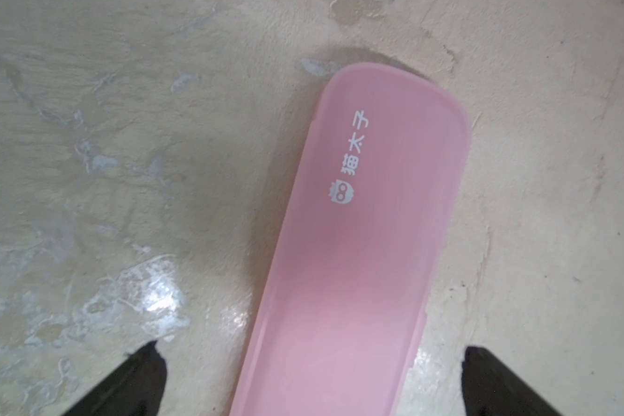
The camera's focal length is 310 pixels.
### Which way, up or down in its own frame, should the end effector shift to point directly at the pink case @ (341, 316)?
The gripper should go down.

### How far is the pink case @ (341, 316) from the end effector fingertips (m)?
Estimated at 0.043 meters.

